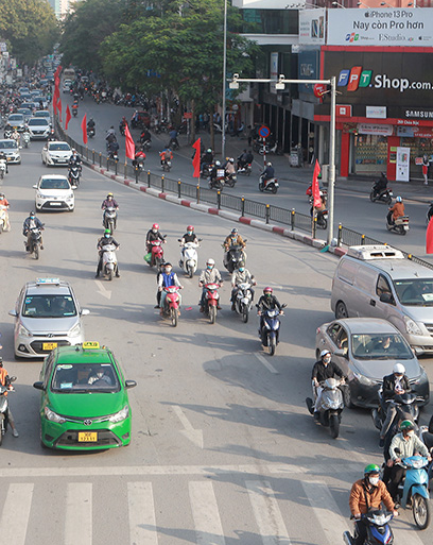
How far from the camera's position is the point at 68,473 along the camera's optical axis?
13856mm

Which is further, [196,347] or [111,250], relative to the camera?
[111,250]

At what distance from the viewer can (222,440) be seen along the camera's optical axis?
1524 centimetres

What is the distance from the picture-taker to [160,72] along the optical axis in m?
58.7

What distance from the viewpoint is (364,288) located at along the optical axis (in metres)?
21.4

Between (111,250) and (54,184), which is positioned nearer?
(111,250)

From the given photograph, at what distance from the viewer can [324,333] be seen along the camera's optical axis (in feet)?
61.2

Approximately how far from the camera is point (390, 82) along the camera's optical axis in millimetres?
46909

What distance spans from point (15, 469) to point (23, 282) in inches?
506

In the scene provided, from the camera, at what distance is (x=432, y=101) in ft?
150

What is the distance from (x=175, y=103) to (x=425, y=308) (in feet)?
195

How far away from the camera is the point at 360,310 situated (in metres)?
21.5

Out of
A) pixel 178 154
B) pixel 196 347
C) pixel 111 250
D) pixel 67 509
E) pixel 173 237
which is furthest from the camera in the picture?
pixel 178 154

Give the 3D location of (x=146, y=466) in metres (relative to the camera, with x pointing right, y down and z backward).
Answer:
(-1.07, 2.98, -14.11)

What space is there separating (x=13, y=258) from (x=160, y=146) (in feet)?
137

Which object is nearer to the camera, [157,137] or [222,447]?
[222,447]

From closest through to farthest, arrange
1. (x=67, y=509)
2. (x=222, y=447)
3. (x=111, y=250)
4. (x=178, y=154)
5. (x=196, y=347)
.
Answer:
(x=67, y=509) < (x=222, y=447) < (x=196, y=347) < (x=111, y=250) < (x=178, y=154)

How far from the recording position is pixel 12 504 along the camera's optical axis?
12.7m

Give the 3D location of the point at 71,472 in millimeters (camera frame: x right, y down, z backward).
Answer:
(-2189, 3015, -13903)

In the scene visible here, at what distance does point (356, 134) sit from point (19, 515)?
1565 inches

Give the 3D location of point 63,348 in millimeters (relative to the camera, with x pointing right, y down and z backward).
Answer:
(-2745, 1367, -16424)

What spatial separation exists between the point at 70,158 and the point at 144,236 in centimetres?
2087

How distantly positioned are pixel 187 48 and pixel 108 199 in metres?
26.7
